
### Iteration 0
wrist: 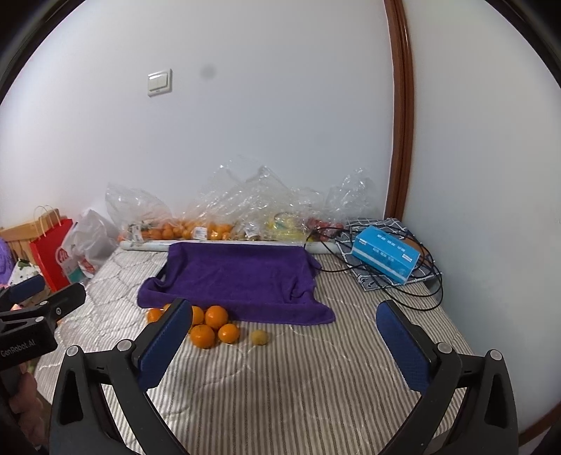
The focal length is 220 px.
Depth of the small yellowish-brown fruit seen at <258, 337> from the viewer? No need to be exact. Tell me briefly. Approximately 32 centimetres.
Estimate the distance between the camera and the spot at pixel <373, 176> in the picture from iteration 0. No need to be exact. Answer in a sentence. Its depth is about 69 centimetres.
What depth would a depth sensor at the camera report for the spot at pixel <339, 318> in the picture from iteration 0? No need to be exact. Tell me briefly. Close to 38 centimetres.

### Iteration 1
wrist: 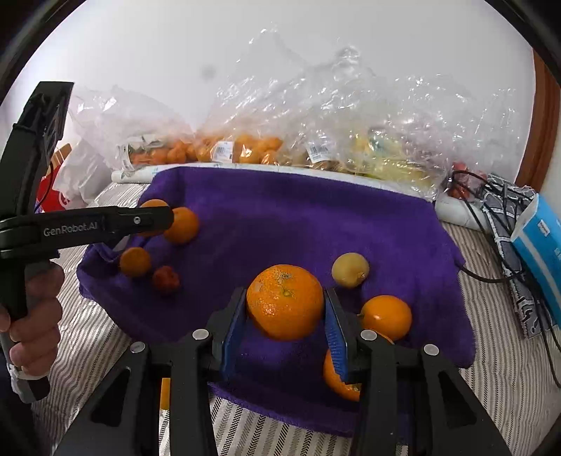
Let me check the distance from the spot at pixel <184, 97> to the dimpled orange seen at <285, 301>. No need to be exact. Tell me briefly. About 47 centimetres.
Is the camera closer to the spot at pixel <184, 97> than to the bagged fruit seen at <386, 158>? No
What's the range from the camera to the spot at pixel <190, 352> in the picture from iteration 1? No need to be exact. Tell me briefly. 7 centimetres or so.
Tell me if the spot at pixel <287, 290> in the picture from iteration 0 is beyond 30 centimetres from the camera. Yes
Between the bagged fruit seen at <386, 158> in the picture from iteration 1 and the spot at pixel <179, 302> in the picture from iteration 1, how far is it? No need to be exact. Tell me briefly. About 26 centimetres.
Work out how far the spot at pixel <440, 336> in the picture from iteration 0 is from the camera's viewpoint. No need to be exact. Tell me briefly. Maybe 31 centimetres.
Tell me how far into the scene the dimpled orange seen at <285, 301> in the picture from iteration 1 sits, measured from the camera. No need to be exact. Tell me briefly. 10 centimetres from the camera.
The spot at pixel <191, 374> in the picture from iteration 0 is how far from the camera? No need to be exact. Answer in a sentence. I'd estimate 26 centimetres.
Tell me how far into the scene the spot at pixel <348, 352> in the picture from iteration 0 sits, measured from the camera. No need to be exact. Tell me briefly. Looks like 31 centimetres.
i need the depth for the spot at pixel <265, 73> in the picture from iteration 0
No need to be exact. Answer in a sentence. It's roughly 51 centimetres from the lens.
